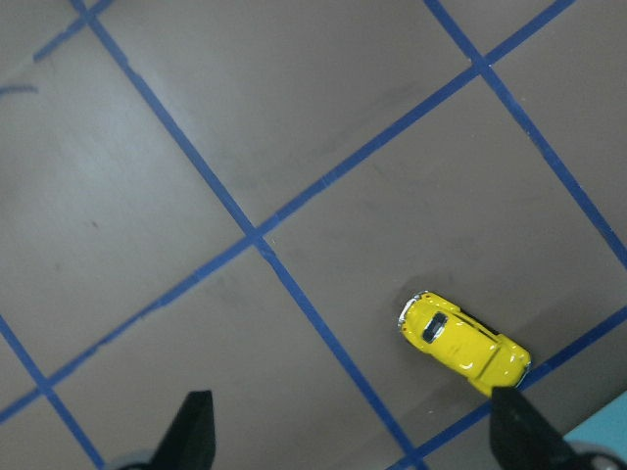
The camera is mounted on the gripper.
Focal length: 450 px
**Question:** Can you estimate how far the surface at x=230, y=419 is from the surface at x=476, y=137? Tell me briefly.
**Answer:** About 0.326 m, straight-line.

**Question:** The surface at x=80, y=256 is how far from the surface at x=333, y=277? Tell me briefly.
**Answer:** About 0.229 m apart.

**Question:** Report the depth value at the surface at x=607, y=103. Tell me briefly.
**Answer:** The depth is 0.370 m.

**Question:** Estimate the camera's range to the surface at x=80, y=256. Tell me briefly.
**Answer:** Maybe 0.409 m.

